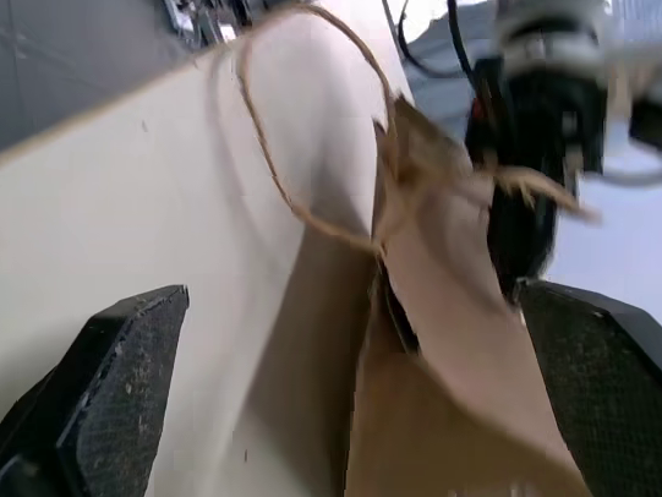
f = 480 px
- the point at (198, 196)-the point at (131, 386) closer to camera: The point at (131, 386)
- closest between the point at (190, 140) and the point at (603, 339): The point at (603, 339)
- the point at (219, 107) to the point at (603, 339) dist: 144mm
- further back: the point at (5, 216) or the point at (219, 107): The point at (219, 107)
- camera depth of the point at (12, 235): 90mm
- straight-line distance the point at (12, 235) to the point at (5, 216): 4mm
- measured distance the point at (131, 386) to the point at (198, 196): 88mm
